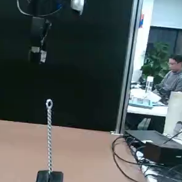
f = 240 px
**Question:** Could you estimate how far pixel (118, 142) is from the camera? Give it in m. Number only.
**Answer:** 1.26

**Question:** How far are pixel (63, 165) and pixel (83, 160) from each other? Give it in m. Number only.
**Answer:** 0.11

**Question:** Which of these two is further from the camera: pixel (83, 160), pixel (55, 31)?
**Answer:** pixel (55, 31)

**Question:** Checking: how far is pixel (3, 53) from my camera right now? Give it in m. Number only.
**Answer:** 1.30

